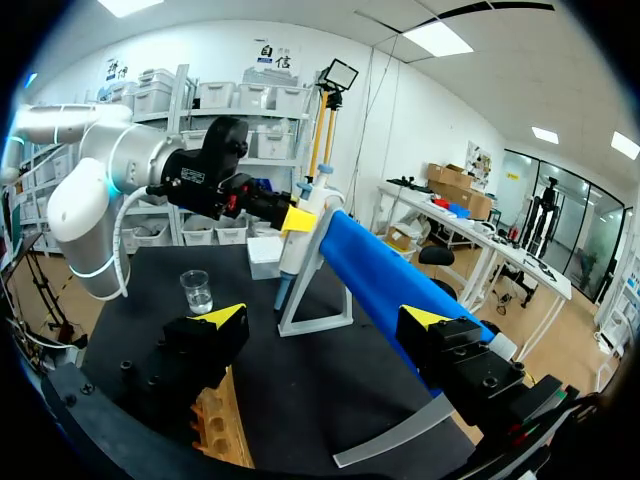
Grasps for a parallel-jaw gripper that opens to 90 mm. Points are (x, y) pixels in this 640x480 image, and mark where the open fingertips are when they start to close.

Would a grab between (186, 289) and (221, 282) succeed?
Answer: No

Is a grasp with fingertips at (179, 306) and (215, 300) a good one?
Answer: No

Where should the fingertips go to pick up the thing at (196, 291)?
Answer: [[179, 292], [214, 284]]

